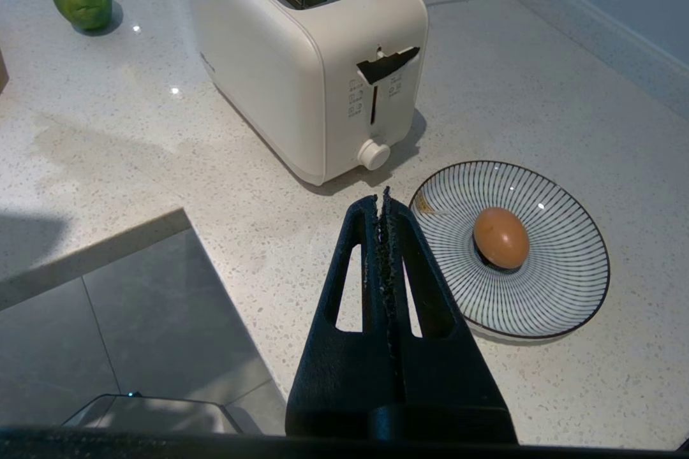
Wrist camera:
What width must the gripper clear to close on the egg? [inches] No need to be exact.
2 in
Please determine how far apart the white toaster at (314,61) and the egg at (499,231) are. [inches] No need to be exact.
8 in
